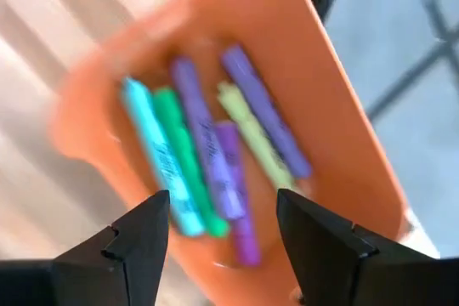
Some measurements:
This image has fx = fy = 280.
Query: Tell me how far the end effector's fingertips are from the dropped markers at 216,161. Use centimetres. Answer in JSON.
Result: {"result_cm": 9.2}
